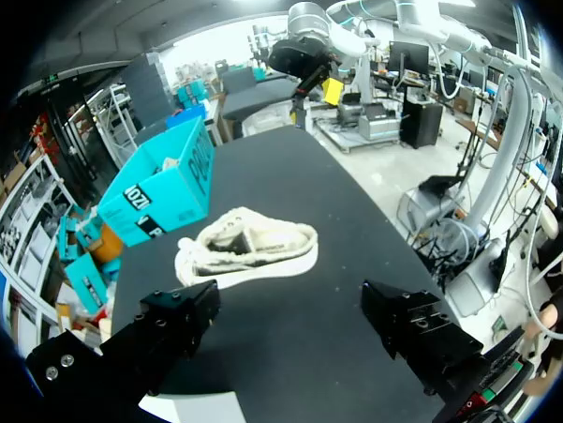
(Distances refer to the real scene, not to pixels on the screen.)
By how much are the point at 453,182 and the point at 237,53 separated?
4947 mm

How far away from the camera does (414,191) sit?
0.935 meters

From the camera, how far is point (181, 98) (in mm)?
1457

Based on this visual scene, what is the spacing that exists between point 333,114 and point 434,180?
7.246ft

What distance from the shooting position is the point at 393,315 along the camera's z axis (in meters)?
0.066

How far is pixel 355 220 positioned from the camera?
1.229ft

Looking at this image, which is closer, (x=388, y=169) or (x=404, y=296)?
(x=404, y=296)

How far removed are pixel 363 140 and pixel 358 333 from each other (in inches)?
78.82

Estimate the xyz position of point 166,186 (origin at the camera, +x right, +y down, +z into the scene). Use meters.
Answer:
(-0.248, -0.055, 0.372)

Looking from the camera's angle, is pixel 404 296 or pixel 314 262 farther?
pixel 314 262

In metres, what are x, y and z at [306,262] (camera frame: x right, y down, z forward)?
(0.040, 0.081, 0.307)

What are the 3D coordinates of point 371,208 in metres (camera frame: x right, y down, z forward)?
(0.189, -0.006, 0.388)

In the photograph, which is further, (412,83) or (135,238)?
(412,83)

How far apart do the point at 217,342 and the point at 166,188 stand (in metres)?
0.320

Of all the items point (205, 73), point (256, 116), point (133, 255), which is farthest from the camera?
point (205, 73)

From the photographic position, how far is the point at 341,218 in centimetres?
38.6

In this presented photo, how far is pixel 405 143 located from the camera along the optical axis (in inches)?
73.45

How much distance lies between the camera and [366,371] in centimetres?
18.6

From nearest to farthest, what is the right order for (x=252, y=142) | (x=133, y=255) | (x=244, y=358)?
(x=244, y=358)
(x=133, y=255)
(x=252, y=142)

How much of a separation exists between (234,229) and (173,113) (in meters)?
1.535

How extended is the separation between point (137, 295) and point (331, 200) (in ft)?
1.640

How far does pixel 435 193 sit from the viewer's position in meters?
0.886

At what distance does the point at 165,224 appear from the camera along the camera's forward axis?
0.436 meters
